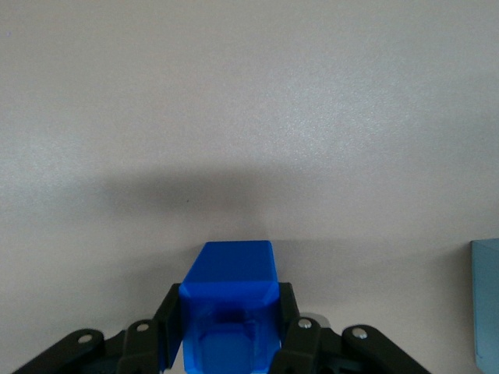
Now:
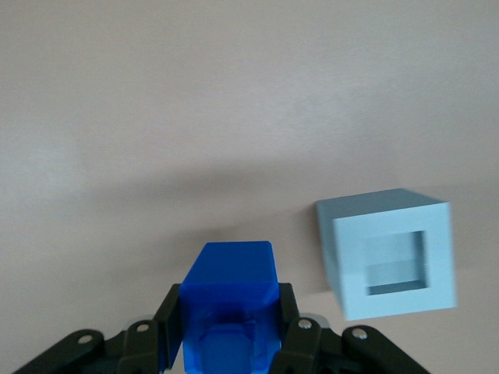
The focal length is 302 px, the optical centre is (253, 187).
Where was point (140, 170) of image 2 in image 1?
[198, 183]
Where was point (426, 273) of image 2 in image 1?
out of view
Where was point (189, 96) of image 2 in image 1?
[286, 70]
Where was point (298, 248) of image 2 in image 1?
[434, 317]
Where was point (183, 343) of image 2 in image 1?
on the gripper
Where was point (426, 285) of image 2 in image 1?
out of view
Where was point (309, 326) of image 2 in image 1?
on the gripper
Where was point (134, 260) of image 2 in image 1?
hidden
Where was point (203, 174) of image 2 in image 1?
[299, 195]
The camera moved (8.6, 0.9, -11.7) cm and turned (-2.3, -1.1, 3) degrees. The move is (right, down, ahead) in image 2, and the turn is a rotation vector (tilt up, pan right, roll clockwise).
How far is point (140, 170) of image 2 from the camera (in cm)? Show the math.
In image 1: (198, 183)
Lens distortion: small
With the camera's turn undone = (198, 183) rotated by (2.3, 1.1, -3) degrees = (203, 174)
Parallax in x = 203 - 140 = 63 px
Pixels from centre = 203 - 253 = -50 px
Depth = (focal length · move right - pixels from centre · move ahead) / parallax = (302 · 8.6 - (-50) · (-11.7)) / 63 = (2597.2 - 585) / 63 = 2012.2 / 63 = 31.9 cm
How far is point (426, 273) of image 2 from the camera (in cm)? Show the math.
In image 1: out of view, so can't triangulate
Estimated depth ≈ 24.6 cm
